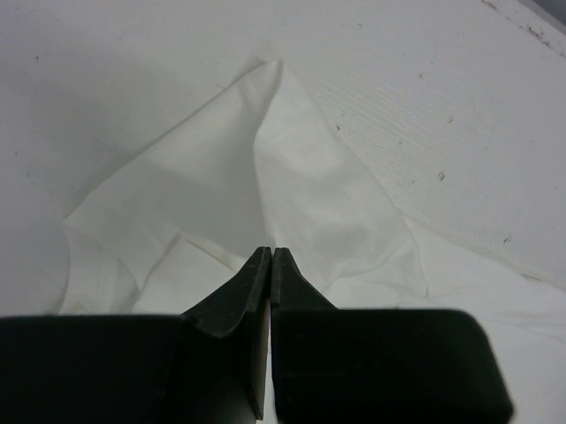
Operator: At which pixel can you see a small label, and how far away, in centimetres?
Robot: I can't answer that: there isn't a small label in the photo.
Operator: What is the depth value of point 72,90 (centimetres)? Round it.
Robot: It's about 22 centimetres away.
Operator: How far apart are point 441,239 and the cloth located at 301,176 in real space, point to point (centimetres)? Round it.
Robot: It comes to 13 centimetres.
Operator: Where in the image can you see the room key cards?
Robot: I'd need a view that shows the room key cards, and this one doesn't.
